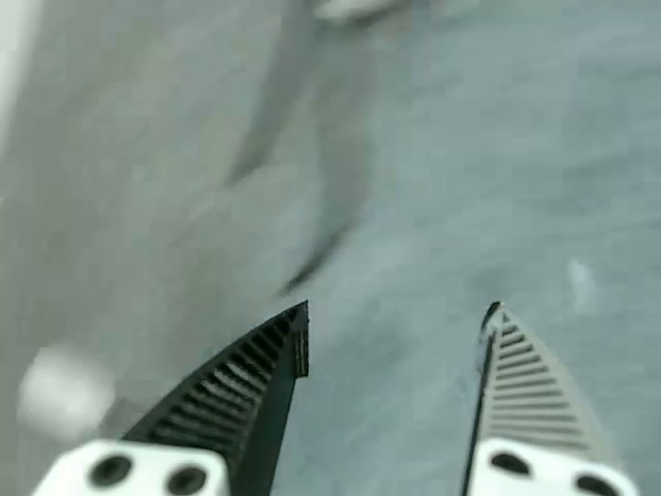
Which is at a greater distance from the camera, the spot at pixel (324, 410) or the spot at pixel (23, 421)?
the spot at pixel (23, 421)
Is the spot at pixel (340, 92) set back farther from the camera than the spot at pixel (31, 196)? (Y/N)
N
Camera distance of the spot at pixel (543, 307)? Report lengths in centimeters.
approximately 15.9cm
Say how far the spot at pixel (30, 282) is from the spot at pixel (31, 196). Report lengths in centimeters.
approximately 5.3cm
what depth is the spot at pixel (30, 282) at
Report lengths in centimeters.
approximately 28.9cm
How much distance separates the camera from the spot at pixel (291, 316)? Report lengths in centimeters.
approximately 12.4cm
